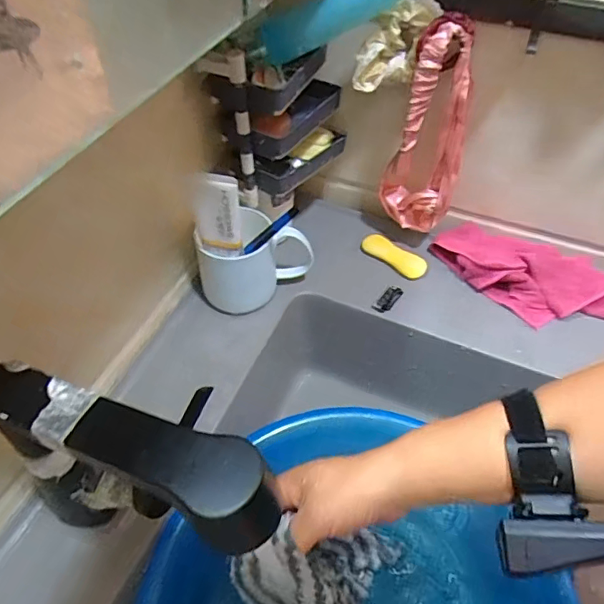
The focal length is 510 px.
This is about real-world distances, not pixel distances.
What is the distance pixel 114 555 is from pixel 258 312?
0.271 metres

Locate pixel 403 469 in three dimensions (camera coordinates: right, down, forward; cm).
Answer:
(6.8, 11.1, 33.9)

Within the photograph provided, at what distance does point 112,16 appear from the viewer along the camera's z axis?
64.1cm

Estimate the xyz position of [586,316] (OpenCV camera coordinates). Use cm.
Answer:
(32.8, 1.7, 59.0)

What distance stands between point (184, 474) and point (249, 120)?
360mm

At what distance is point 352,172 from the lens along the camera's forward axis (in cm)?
68.0

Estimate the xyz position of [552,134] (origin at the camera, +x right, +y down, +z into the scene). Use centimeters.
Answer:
(26.5, -17.7, 54.2)

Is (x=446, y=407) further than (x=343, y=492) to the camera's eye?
Yes

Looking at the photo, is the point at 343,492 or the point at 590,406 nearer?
the point at 590,406

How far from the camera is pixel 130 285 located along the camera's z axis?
0.531 metres

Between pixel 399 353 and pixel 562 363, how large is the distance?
17.5 centimetres

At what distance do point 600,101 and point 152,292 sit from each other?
491 millimetres

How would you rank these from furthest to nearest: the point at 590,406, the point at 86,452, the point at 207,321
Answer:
the point at 207,321 → the point at 590,406 → the point at 86,452

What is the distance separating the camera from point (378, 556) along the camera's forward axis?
0.516 metres

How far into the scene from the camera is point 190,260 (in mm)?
571

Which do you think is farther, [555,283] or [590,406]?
[555,283]

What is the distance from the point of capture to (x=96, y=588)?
16.06 inches

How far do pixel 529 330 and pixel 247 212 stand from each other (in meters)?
0.343

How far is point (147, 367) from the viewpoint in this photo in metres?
0.520

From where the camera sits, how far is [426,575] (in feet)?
1.658

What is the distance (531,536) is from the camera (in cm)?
31.3

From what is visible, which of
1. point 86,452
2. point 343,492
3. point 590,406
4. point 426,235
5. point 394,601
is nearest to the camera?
point 86,452

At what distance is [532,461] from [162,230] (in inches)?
16.02
